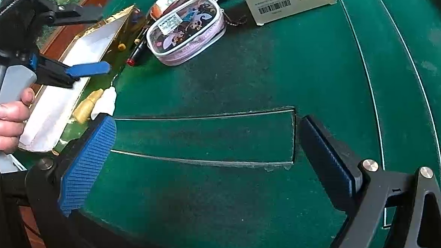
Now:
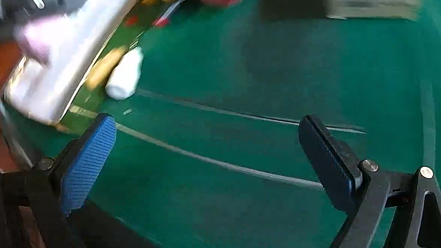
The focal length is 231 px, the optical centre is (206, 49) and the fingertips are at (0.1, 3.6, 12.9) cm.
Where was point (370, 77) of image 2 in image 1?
[300, 63]
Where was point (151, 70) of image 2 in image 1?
[124, 100]
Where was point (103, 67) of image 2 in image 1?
[86, 105]
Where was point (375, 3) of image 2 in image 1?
[293, 0]
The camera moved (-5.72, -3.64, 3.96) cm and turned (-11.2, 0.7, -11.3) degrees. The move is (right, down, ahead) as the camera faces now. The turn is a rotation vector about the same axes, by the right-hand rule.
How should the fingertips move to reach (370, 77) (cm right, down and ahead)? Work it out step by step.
In image 1: (300, 63)
Lens distortion: too large to triangulate
Estimated depth ~ 16.6 cm
Right of the camera ~ 14.5 cm
Down from the camera ~ 2.4 cm
Offset = (right, down, depth) - fingertips = (14.5, 2.4, 16.6) - (0.1, 3.6, 12.9) = (14.4, -1.2, 3.7) cm
Between the fingers? no
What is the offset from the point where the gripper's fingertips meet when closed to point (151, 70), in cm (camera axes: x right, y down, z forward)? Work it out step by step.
In image 1: (124, 100)
Lens distortion: too large to triangulate
Estimated depth ~ 26.4 cm
Right of the camera ~ -6.5 cm
Down from the camera ~ 2.4 cm
Offset = (right, down, depth) - fingertips = (-6.5, 2.4, 26.4) - (0.1, 3.6, 12.9) = (-6.6, -1.2, 13.5) cm
Between the fingers? no
